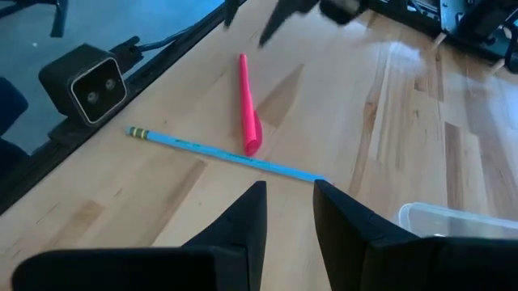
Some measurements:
Which way to the light blue pencil at <137, 132> from the tool tip, left or right? Left.
Is the pink highlighter at <252, 130> on the gripper's right or left side? Left.
How far ahead of the fingertips is the pink highlighter at <252, 130>, measured along the gripper's pointing direction? Give it in centimeters. 13.7 centimetres.
Along the approach vector, what's the offset from the TCP to the light blue pencil at <137, 132>? Give it in centimeters. 11.7 centimetres.
